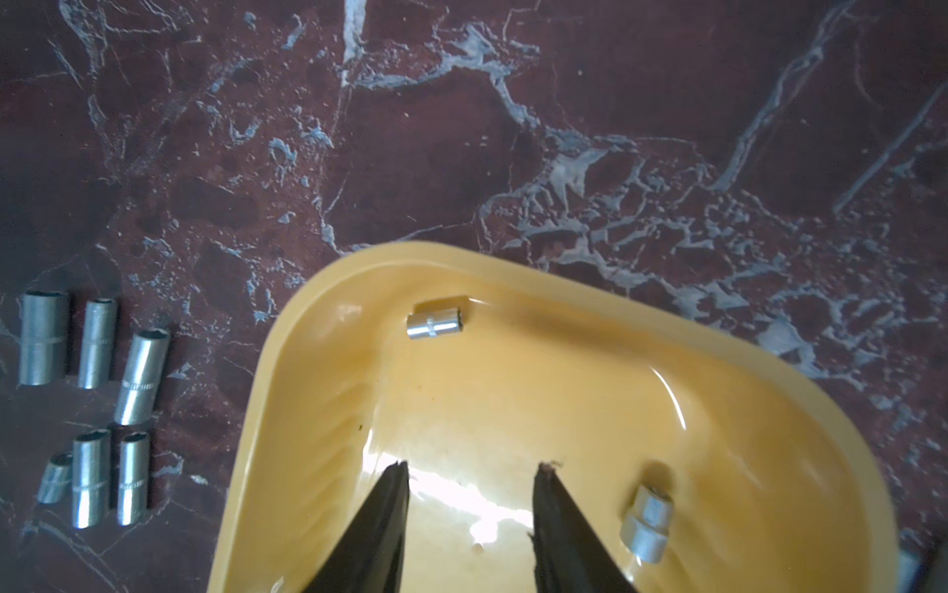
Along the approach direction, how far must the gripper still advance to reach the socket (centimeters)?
1.8cm.
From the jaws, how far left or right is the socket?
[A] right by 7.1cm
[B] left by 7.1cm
[A]
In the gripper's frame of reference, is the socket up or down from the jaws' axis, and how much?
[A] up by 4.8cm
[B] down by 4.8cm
[B]
